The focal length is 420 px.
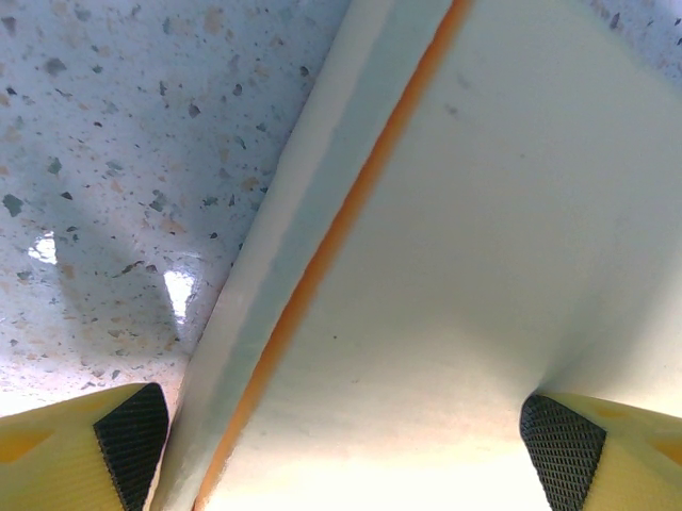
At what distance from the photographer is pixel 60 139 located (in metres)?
0.079

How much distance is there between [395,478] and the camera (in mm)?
120

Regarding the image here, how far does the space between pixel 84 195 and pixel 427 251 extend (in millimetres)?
75

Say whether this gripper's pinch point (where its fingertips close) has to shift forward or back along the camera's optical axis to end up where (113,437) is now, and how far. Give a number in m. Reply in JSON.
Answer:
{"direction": "back", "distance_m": 0.022}

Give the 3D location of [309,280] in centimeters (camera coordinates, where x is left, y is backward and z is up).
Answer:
(0.7, -9.1, -0.6)

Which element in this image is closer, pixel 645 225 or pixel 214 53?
pixel 214 53

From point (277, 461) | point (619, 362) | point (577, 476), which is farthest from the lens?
point (619, 362)

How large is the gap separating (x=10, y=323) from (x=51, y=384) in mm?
19

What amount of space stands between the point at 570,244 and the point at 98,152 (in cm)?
11.3

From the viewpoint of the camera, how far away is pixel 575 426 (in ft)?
0.246

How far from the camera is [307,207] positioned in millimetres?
81

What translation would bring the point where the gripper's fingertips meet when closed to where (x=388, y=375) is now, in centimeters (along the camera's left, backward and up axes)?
(-1.1, -1.3, 0.3)

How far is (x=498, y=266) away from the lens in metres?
0.104

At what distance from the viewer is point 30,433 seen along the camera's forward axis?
0.068 meters

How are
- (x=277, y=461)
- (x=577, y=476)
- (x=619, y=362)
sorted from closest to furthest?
(x=577, y=476), (x=277, y=461), (x=619, y=362)

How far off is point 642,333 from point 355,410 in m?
0.095

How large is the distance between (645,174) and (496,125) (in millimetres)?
49

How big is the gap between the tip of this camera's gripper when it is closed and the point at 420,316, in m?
0.028

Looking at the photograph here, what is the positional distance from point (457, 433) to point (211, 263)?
3.34 inches

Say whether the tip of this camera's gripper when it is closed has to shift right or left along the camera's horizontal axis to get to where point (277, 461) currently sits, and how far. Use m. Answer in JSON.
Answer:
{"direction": "left", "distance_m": 0.017}

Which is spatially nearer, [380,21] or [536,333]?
[380,21]

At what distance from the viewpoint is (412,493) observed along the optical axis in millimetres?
125

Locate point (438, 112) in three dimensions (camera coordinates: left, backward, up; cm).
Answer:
(-2.0, -8.7, 3.0)

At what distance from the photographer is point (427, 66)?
83 mm

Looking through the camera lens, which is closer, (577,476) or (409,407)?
(577,476)

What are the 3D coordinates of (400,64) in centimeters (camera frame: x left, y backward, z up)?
(-1.1, -8.0, 3.7)

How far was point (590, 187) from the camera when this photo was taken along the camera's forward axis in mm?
104
